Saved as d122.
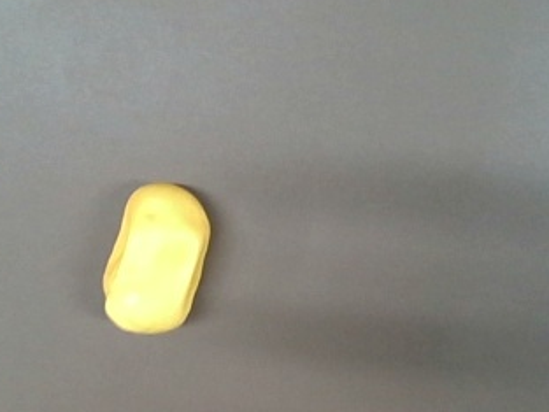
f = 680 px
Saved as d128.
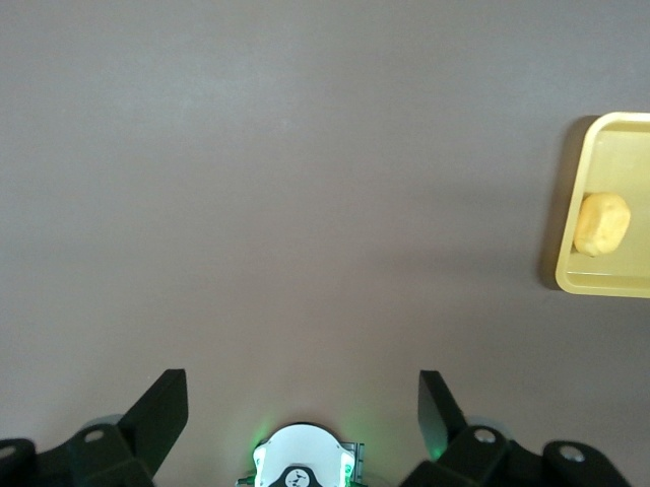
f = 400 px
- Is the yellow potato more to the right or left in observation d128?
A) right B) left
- A) right
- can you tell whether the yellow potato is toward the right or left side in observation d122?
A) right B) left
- B) left
